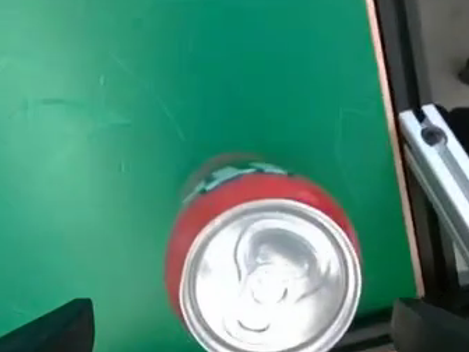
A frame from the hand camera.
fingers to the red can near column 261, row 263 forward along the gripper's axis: 47 millimeters
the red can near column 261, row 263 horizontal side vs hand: right
